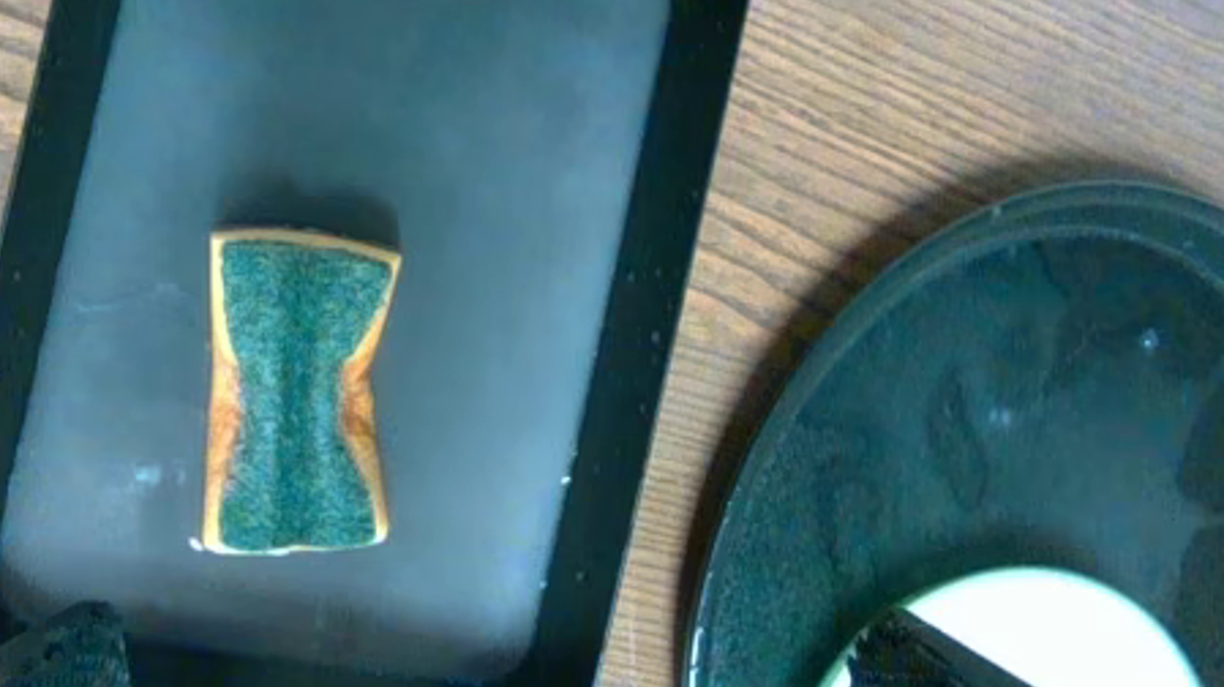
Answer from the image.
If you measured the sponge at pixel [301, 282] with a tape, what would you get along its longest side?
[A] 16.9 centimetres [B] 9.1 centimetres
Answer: B
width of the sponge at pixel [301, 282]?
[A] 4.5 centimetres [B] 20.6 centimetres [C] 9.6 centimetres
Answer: A
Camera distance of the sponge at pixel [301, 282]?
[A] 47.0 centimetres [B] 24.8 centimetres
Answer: B
